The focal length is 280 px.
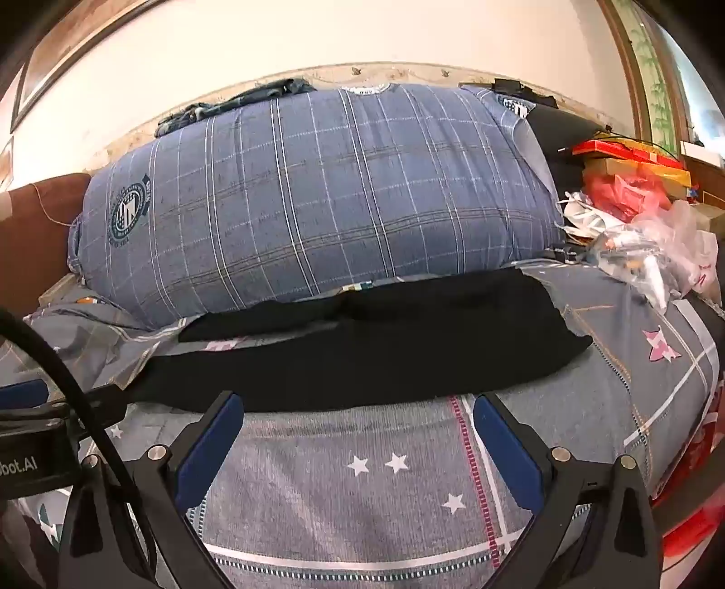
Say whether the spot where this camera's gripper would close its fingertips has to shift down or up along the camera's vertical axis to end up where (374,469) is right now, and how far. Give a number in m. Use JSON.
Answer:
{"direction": "down", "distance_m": 0.086}

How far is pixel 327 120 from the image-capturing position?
0.483 metres

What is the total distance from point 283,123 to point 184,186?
24.9 cm

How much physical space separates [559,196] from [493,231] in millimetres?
267

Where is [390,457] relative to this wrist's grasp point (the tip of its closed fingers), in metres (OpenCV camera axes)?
(0.024, 0.080, 0.070)

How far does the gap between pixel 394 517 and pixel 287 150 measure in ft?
1.952

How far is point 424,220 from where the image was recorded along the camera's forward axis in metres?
0.521

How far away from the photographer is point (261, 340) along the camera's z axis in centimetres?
37.8

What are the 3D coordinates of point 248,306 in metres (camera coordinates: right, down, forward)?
(-0.221, -0.010, 0.532)

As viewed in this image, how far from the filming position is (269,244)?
504 mm

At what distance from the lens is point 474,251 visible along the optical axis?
1.811 feet

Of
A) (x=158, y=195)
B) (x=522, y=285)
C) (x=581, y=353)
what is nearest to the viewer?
(x=581, y=353)

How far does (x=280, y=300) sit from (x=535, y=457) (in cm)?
52.5

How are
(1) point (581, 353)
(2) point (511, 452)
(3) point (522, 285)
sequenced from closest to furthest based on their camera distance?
1. (2) point (511, 452)
2. (1) point (581, 353)
3. (3) point (522, 285)

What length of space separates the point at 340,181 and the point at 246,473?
50.0 cm

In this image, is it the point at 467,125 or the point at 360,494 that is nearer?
the point at 360,494

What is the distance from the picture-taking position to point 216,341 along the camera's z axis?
397 millimetres

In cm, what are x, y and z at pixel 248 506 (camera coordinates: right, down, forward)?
(-8.8, 15.6, 17.0)

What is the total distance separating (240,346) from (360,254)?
28.4cm

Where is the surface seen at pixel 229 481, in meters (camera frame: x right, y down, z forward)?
(-0.111, 0.146, 0.188)

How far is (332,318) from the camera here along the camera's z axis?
1.190 ft

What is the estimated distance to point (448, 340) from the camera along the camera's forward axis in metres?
0.287

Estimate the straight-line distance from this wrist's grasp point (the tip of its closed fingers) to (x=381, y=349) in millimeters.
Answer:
169

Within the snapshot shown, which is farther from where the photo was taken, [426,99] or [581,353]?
[426,99]

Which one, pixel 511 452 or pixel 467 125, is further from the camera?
pixel 467 125

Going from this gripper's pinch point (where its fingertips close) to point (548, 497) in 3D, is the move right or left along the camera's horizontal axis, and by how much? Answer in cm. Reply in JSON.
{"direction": "right", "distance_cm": 4.8}

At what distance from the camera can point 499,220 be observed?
53.8cm
